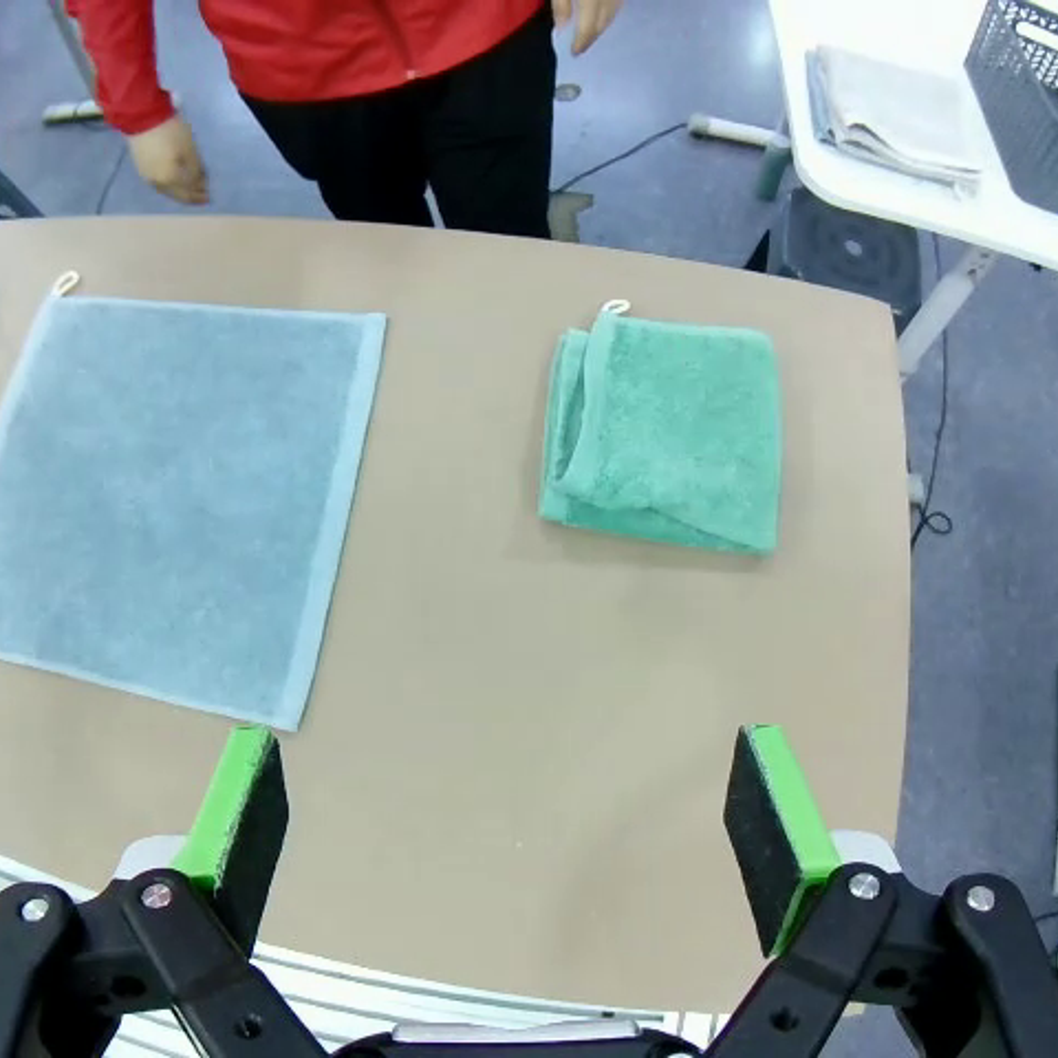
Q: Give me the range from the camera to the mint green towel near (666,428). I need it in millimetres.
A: roughly 569 millimetres
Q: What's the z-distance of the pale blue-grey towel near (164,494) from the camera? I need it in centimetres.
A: roughly 60.1 centimetres
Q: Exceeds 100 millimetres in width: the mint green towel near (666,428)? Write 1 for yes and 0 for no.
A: 1
